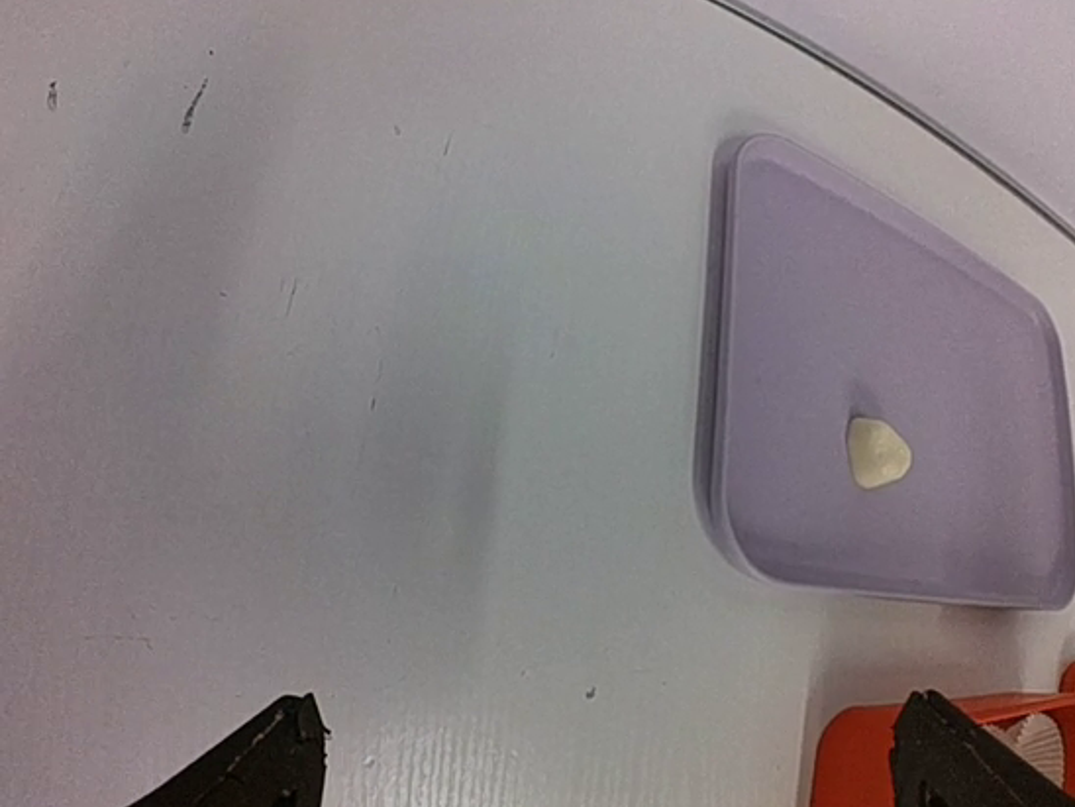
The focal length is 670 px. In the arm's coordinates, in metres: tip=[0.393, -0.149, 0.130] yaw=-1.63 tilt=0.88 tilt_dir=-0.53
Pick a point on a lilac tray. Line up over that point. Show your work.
Lilac tray: pixel (856, 313)
Spot straight below the gripper: (424, 672)
Offset right in the picture: about 0.201 m
Offset up in the picture: about 0.165 m
Picture right, in the arm's axes = (cos(yaw), sin(yaw)) = (cos(-1.63), sin(-1.63)) = (-0.059, -0.998)
Picture up, in the arm's axes = (-sin(yaw), cos(yaw)) = (0.998, -0.059)
Move = offset right * picture right + offset up * picture up = 0.201 * (-0.059, -0.998) + 0.165 * (0.998, -0.059) = (0.153, -0.210) m
Target = tip + move = (0.393, -0.149) + (0.153, -0.210) = (0.546, -0.359) m
Length of the move = sqrt(0.153^2 + (-0.210)^2) = 0.260 m
Lined up before the move (within 0.02 m)? 0.260 >= 0.02, so no
